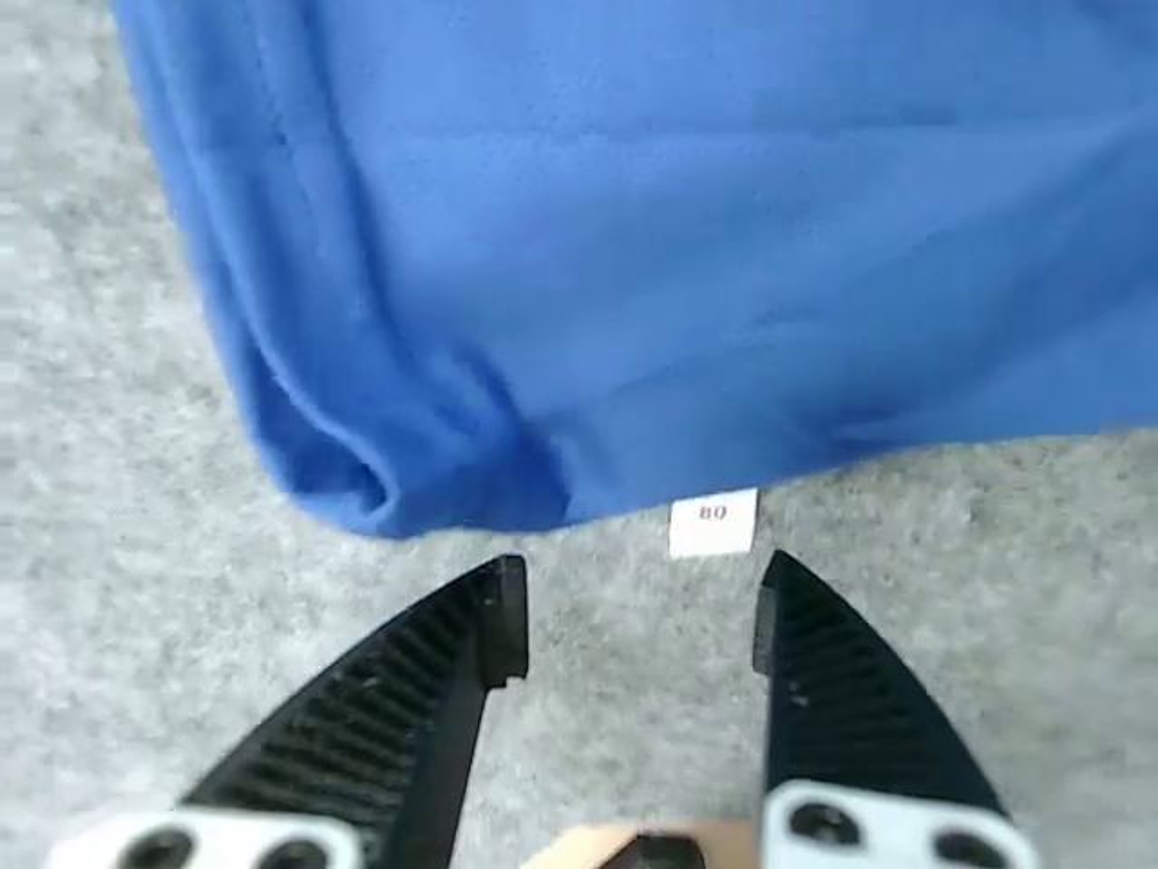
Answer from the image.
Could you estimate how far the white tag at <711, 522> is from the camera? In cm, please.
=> 14.8 cm.
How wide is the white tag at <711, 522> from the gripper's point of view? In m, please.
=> 0.015 m.
